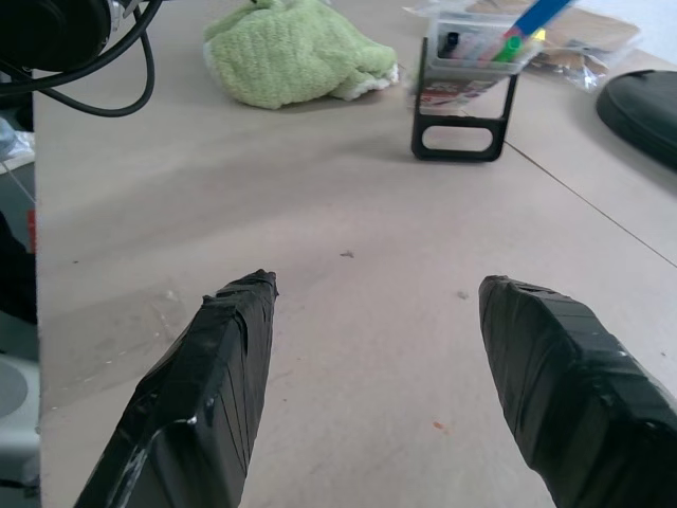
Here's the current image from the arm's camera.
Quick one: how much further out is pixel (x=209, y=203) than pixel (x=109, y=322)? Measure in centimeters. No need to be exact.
7
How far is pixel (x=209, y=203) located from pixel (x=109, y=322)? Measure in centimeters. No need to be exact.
10
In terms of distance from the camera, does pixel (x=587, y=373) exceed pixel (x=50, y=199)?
No.
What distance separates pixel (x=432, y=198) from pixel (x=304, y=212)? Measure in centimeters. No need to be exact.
9
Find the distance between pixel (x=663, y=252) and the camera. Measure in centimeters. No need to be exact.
26
